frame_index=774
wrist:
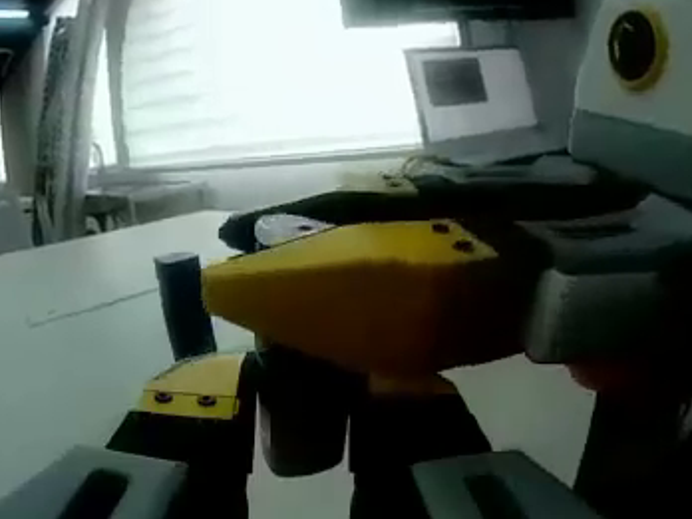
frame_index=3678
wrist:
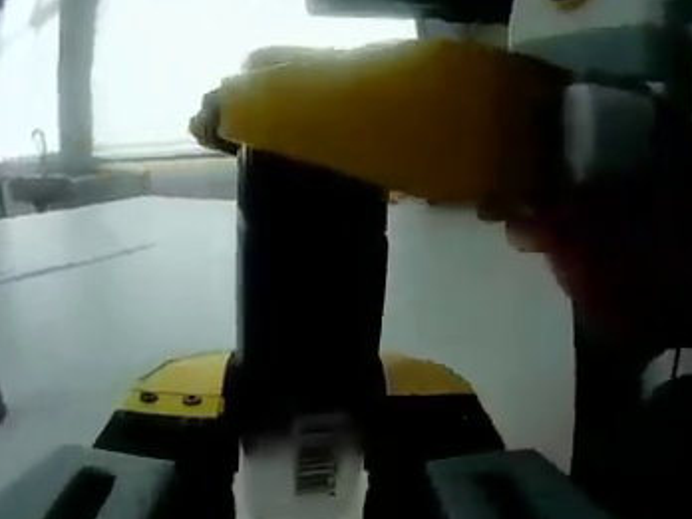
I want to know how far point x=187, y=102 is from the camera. 1.559 m.
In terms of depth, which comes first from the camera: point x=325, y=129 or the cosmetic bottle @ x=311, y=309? Point x=325, y=129.
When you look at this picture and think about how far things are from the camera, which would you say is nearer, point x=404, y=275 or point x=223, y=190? Point x=404, y=275.
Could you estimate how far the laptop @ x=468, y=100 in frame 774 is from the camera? 0.927 m.
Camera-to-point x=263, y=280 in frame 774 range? 0.075 m.
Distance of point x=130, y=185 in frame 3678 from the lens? 1.716 m.
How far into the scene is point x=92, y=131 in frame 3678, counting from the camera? 1.921 m.
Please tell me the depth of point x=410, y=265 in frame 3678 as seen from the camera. 0.498 m.
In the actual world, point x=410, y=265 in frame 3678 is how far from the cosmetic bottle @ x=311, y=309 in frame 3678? 0.417 m.
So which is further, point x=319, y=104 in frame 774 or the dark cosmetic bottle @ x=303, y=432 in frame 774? Point x=319, y=104 in frame 774.
